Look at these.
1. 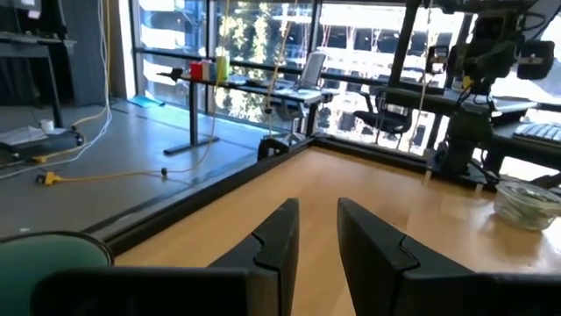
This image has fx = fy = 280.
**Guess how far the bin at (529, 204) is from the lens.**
~0.47 m

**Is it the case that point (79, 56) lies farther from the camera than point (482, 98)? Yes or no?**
yes

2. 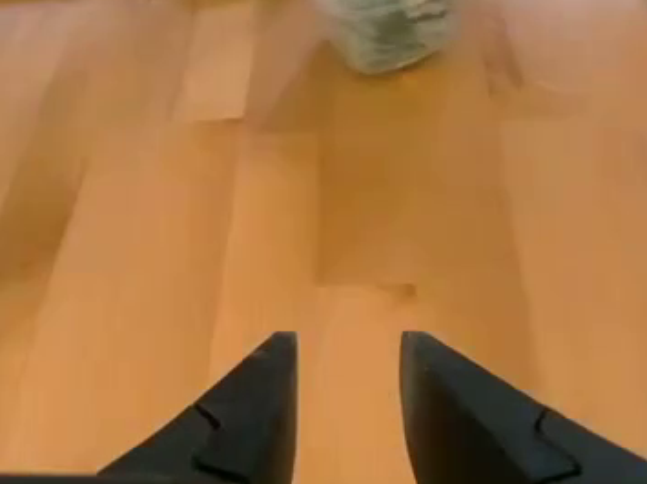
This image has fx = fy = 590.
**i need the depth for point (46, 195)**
~0.33 m

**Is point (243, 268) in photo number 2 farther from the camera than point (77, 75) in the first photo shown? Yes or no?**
no

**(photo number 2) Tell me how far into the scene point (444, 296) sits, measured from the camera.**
~0.27 m

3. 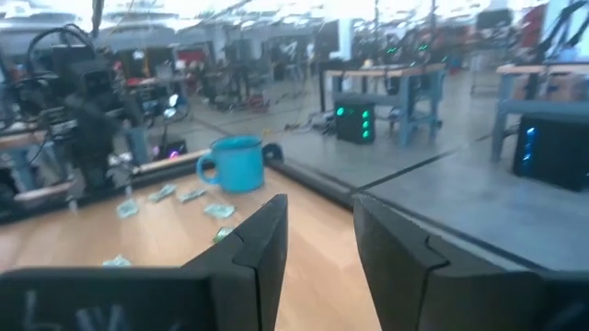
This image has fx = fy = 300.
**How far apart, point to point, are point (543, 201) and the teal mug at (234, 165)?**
~2.41 m

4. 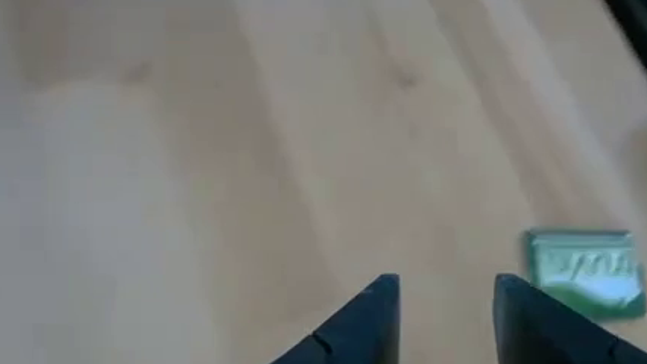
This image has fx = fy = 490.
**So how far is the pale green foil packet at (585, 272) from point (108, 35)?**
~0.24 m

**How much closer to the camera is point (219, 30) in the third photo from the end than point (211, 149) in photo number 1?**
2.67 m

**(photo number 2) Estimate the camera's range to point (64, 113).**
~0.37 m

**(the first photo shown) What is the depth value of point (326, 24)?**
~2.99 m

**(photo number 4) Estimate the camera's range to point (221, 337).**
~0.19 m

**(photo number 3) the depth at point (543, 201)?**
~2.09 m

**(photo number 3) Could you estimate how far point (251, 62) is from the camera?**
~4.78 m

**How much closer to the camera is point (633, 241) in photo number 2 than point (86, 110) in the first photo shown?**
3.52 m

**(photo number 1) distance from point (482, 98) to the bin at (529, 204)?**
~0.27 m

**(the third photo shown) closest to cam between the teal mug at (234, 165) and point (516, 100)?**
the teal mug at (234, 165)

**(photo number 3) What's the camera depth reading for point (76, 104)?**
~0.53 m

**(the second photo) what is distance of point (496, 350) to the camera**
~0.26 m

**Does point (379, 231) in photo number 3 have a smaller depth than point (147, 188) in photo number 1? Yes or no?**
yes

